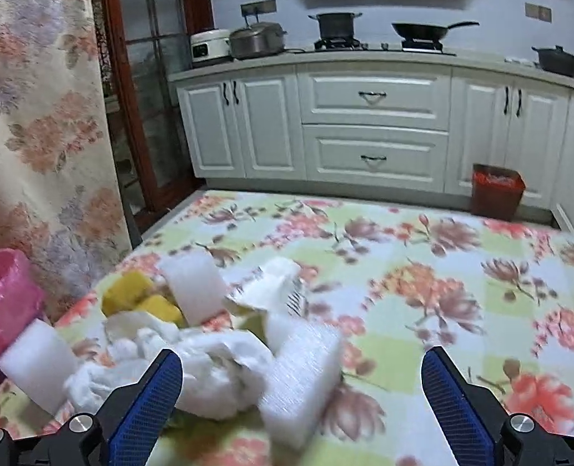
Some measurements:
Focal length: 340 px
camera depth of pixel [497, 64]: 114 centimetres
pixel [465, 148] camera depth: 142 centimetres
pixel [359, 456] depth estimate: 19 centimetres
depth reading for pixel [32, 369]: 22 centimetres
